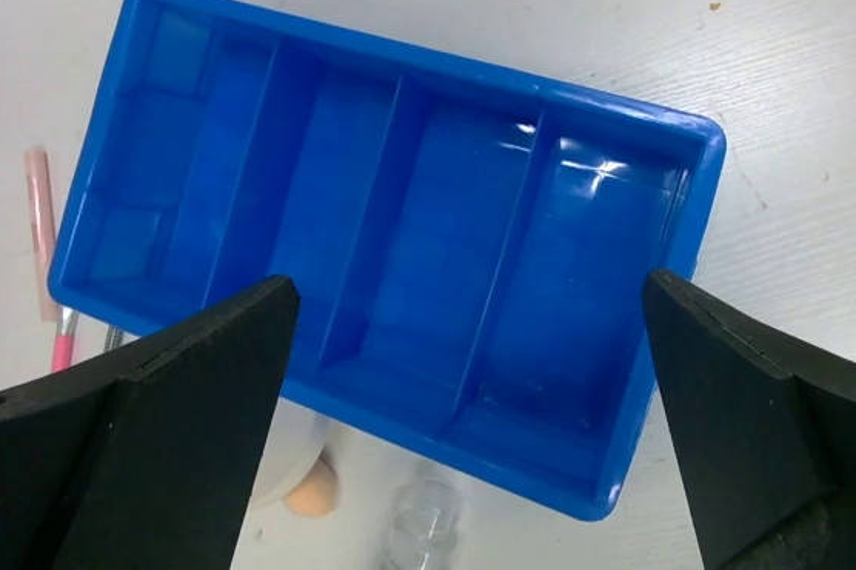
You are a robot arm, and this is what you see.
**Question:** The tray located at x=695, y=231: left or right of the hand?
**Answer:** right

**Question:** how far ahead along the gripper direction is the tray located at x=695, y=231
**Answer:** 0.092 m

